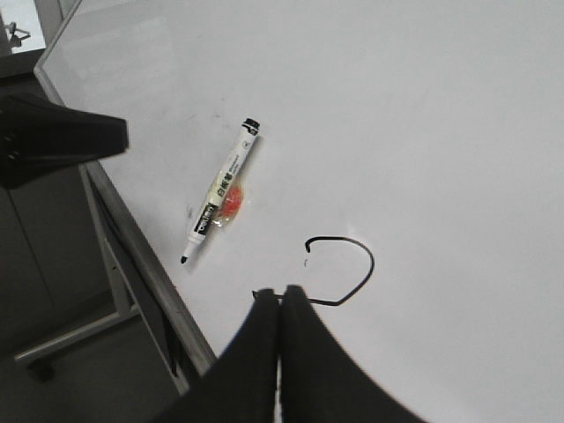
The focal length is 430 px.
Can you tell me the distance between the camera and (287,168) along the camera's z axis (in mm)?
360

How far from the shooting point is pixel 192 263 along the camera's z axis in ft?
1.30

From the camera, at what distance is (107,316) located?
1.34 metres

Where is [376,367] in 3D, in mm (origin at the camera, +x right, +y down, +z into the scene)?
(57, 103, 271)

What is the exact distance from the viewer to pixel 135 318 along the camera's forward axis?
1.41 meters

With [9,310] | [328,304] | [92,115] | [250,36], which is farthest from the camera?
[9,310]

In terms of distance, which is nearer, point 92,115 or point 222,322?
point 92,115

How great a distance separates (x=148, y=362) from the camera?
1.30 m

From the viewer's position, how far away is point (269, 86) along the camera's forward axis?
40.1 cm

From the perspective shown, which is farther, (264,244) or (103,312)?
(103,312)

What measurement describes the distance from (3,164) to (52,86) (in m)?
0.53

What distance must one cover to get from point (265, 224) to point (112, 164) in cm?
27.0

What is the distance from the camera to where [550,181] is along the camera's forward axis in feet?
0.79

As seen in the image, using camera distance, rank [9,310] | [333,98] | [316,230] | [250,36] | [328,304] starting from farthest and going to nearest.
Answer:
[9,310] → [250,36] → [333,98] → [316,230] → [328,304]

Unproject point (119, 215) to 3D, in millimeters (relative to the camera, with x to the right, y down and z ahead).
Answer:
(-185, 15, 483)

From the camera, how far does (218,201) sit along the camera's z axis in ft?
1.21

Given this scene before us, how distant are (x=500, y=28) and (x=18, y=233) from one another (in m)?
1.12

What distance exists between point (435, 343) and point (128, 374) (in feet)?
4.03

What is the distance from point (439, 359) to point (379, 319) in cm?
4.3

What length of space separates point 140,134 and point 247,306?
10.77 inches

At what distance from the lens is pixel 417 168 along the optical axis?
0.951 feet

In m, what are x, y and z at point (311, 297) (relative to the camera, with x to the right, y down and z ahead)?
(0.019, 0.069, 0.313)

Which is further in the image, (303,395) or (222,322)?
(222,322)
